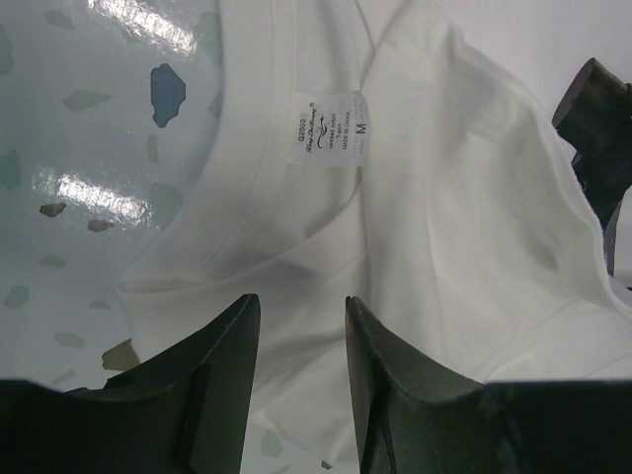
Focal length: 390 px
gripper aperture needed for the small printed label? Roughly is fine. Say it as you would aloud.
three centimetres
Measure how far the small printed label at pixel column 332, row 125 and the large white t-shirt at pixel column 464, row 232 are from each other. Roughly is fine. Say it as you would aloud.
nine centimetres
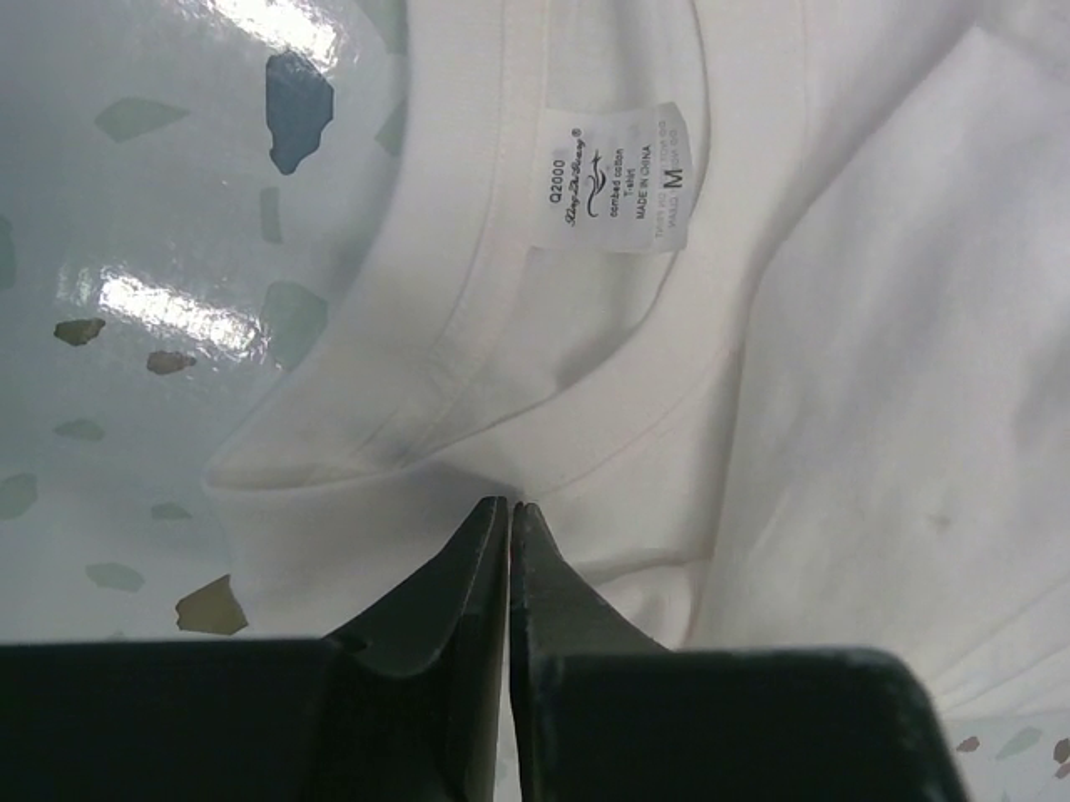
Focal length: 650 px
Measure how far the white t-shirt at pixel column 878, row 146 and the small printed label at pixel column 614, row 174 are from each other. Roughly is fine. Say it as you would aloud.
seven centimetres
